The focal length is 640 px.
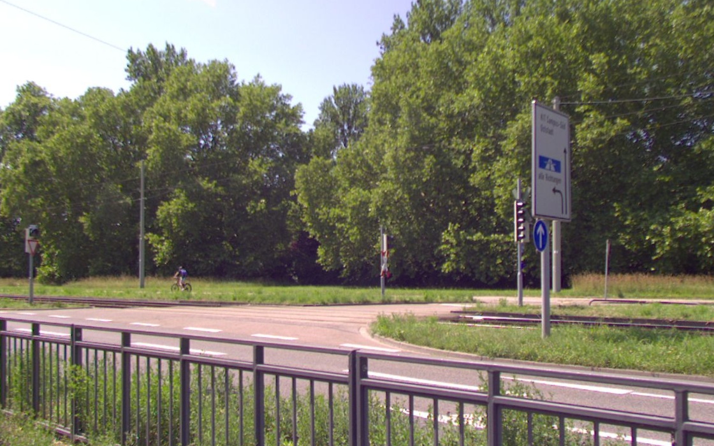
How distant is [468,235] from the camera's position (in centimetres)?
4670

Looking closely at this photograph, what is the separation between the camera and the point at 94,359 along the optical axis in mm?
11287

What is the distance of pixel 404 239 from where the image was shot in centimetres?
4652

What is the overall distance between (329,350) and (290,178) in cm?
5229

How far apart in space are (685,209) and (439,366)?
33.9 metres

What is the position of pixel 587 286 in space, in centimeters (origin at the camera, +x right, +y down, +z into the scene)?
(1205, 324, 3364)

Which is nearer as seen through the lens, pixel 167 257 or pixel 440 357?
pixel 440 357

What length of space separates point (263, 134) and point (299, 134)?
18.1ft

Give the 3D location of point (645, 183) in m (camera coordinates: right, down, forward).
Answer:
(17.59, -2.29, 39.67)

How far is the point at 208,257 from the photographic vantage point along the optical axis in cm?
6176

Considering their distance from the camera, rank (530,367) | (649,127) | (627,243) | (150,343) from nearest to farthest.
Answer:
(530,367), (150,343), (627,243), (649,127)

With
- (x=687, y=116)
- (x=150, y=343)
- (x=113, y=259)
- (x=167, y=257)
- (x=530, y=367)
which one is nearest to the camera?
(x=530, y=367)

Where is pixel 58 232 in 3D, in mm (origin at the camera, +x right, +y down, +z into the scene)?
(-30621, 915, 64356)

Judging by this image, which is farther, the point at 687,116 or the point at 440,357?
the point at 687,116

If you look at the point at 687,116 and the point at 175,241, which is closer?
the point at 687,116

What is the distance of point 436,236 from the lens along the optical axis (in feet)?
153

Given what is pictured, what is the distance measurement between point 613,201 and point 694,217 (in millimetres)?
5580

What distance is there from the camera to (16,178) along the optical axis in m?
64.1

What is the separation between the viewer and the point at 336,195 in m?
55.4

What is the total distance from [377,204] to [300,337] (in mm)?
32255

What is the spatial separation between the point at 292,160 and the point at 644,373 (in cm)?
6262

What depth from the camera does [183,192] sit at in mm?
60782

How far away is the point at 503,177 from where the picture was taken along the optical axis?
43393 millimetres
